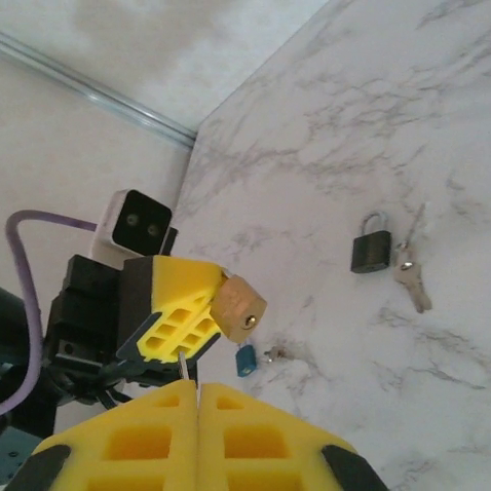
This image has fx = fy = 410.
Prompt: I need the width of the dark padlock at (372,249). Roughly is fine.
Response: My estimate is 3 centimeters.

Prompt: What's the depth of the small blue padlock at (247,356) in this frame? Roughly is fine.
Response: It's roughly 41 centimeters from the lens.

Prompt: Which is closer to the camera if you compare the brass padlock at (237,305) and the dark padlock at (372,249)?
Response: The brass padlock, it seems.

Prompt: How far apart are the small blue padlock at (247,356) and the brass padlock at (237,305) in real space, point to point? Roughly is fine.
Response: About 24 centimeters apart.

